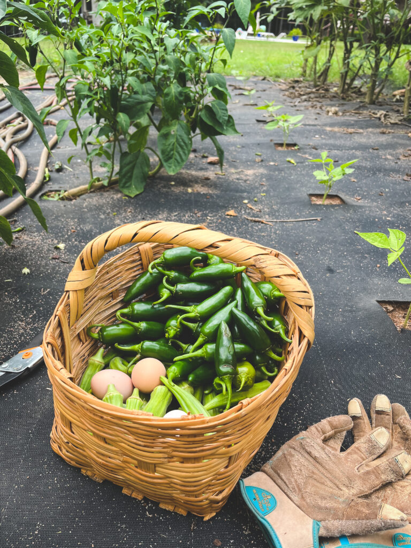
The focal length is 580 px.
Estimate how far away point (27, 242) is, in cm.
119.7
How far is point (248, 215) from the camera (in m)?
1.346
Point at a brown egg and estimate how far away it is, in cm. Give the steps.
Pixel: (113, 380)
Opposite edges: (91, 381), (132, 385)
Size in the image = sqrt((132 - 91)^2 + (385 - 381)^2) = 41 px
Actual size: about 5.1 cm
Distance = focal length * actual size / size in the image = 580 * 5.1 / 41 = 72.1 cm
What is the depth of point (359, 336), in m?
0.943
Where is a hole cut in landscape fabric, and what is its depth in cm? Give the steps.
Pixel: (328, 199)
Opposite edges: (309, 197), (344, 202)
Size in the image = sqrt((344 - 309)^2 + (202 - 197)^2) = 35 px
Actual size: about 9.3 cm
Distance = focal length * actual size / size in the image = 580 * 9.3 / 35 = 154.1 cm
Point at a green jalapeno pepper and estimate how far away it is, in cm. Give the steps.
Pixel: (225, 359)
Opposite edges: (223, 320), (227, 408)
Size in the image = sqrt((227 - 223)^2 + (408 - 320)^2) = 88 px
Actual size: about 10.4 cm
Distance = focal length * actual size / size in the image = 580 * 10.4 / 88 = 68.5 cm
